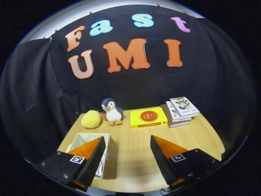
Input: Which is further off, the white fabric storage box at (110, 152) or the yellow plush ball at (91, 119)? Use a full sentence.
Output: Comparing how far the white fabric storage box at (110, 152) and the yellow plush ball at (91, 119) are from the camera, the farther is the yellow plush ball.
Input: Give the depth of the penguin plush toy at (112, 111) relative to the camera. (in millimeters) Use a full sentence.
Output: In this image, the depth of the penguin plush toy at (112, 111) is roughly 626 mm.
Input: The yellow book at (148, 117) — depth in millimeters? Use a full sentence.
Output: The depth of the yellow book at (148, 117) is 628 mm.
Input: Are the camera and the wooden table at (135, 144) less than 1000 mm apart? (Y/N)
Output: Y
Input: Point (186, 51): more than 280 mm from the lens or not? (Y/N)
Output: Y
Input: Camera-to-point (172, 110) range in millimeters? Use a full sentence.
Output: The camera depth at point (172, 110) is 603 mm.
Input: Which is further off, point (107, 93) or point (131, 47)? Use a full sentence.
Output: In terms of distance to the camera, between point (107, 93) and point (131, 47) the larger belongs to point (107, 93).
